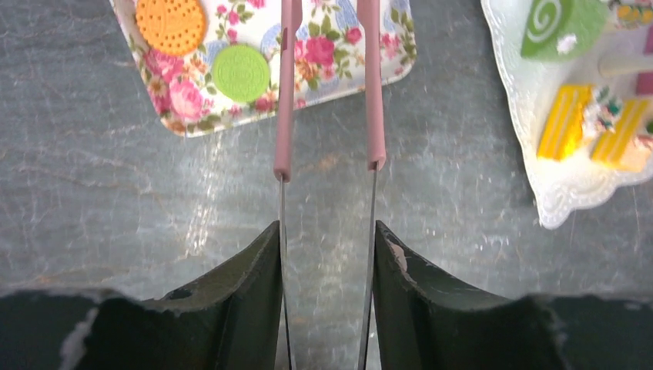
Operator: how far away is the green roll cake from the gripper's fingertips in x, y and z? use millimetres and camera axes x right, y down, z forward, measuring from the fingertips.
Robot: [184, -145, 108]
